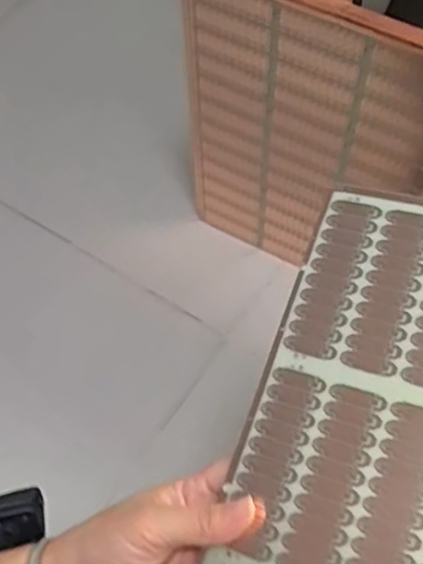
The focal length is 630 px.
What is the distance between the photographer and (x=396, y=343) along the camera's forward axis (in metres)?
0.336

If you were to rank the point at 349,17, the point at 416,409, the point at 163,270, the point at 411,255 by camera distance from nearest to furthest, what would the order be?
1. the point at 416,409
2. the point at 411,255
3. the point at 349,17
4. the point at 163,270

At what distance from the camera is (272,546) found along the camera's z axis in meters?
0.318

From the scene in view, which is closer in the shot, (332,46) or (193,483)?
(193,483)

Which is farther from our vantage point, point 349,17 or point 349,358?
point 349,17

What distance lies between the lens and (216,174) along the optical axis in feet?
3.105

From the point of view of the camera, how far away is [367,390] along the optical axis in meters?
0.333

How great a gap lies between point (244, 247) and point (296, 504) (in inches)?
29.55

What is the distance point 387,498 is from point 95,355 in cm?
115.7

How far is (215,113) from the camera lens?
84.4 cm

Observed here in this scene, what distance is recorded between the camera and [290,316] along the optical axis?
36.3 cm

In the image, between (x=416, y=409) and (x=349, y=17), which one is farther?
(x=349, y=17)

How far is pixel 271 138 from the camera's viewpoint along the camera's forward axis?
0.820 metres

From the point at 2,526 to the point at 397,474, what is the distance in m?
0.220

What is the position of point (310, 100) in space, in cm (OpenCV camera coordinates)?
(11.9, -21.8, 74.6)

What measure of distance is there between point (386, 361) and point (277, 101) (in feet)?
1.640

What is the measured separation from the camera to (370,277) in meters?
0.357

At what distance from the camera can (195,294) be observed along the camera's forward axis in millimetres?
1106

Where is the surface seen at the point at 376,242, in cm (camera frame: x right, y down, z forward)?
(9.8, -2.3, 36.4)

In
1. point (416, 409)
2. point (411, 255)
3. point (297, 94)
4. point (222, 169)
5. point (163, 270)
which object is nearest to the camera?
point (416, 409)

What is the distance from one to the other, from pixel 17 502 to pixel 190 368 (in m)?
0.640

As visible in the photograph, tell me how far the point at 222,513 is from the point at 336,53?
0.524 metres

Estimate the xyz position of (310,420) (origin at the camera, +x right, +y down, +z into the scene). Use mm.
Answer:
(54, 75, 337)
